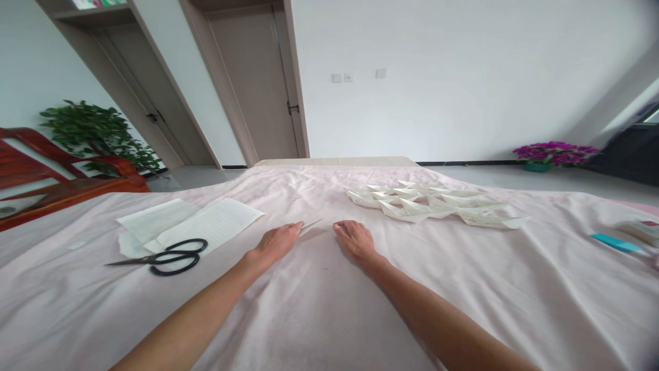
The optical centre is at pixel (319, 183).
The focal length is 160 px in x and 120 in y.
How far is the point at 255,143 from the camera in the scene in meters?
2.22

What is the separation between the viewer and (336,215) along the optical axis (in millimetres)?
524

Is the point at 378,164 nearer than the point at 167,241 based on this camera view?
No

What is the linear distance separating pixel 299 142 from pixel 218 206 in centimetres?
179.9

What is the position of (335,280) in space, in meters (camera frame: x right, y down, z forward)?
(0.033, 0.260, 0.324)

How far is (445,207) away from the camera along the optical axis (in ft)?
1.58

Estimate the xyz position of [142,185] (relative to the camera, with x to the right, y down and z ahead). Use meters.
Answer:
(-1.841, 0.029, 1.679)

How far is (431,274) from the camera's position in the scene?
32.8 centimetres

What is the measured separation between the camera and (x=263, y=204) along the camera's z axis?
606 mm

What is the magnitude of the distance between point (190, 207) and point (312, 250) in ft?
1.73

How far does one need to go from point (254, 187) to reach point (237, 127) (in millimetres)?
1610

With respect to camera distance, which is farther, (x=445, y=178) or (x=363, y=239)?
(x=445, y=178)

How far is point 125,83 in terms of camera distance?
70.21 inches

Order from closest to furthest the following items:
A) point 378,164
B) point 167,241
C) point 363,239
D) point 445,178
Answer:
1. point 363,239
2. point 167,241
3. point 445,178
4. point 378,164

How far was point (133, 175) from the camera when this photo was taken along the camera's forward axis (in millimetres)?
1571

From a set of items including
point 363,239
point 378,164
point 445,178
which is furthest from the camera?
point 378,164

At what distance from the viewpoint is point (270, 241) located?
13.73 inches

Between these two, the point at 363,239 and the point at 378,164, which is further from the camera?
the point at 378,164

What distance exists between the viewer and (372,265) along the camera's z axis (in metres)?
0.31

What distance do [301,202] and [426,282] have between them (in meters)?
0.43

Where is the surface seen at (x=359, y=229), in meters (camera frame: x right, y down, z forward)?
(0.101, 0.150, 0.396)

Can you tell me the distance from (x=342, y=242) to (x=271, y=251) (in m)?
0.16

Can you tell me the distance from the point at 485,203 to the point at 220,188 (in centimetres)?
102.0
